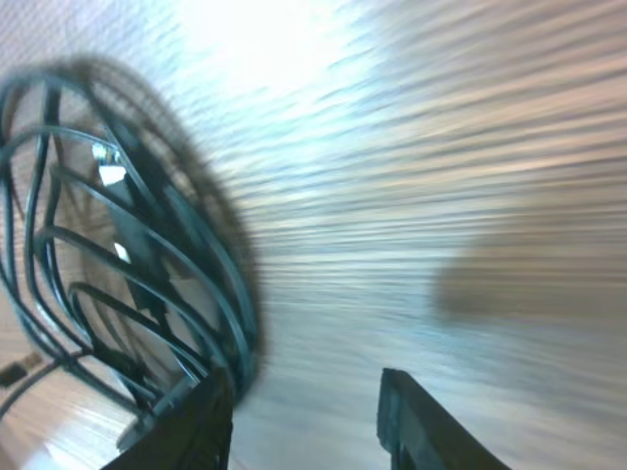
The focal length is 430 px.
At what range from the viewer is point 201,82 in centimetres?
10.4

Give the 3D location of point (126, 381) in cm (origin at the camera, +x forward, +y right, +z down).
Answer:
(21.1, -9.4, 7.4)

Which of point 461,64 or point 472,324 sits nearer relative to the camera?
point 461,64

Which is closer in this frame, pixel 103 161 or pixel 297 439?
pixel 103 161

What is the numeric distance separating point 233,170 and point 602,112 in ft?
0.268

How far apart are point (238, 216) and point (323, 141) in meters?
0.038

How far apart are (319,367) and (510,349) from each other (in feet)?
0.199

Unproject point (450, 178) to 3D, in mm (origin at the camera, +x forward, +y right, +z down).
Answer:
(83, 27, -11)

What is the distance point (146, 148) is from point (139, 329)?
93 mm

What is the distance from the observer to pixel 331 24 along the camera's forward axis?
0.081m

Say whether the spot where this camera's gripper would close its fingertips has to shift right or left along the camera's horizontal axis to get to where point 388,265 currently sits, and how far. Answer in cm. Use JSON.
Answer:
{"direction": "right", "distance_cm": 1.8}

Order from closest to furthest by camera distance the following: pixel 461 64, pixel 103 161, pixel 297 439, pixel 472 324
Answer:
1. pixel 461 64
2. pixel 472 324
3. pixel 103 161
4. pixel 297 439

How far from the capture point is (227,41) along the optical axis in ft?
0.311

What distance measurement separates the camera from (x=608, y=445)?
9.3 centimetres

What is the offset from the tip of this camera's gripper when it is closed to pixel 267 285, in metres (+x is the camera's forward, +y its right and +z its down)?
(0.033, -0.013, -0.019)

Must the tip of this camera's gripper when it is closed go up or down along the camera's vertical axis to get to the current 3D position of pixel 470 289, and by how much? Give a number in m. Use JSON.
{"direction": "up", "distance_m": 0.023}

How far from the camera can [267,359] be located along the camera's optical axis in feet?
0.486

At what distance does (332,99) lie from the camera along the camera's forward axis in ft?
0.290

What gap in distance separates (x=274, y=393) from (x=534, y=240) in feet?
0.363

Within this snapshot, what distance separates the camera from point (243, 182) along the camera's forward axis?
0.113 metres

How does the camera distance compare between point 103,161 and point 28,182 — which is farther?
point 28,182

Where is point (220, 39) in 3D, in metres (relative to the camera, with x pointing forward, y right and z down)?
(0.096, -0.021, -0.044)

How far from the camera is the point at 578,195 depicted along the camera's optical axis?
0.073m

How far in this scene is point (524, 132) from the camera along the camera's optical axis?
73mm

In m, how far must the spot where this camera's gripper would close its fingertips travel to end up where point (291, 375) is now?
0.052

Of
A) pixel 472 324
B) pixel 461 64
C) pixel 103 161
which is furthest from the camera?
pixel 103 161

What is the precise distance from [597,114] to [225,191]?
0.286 ft
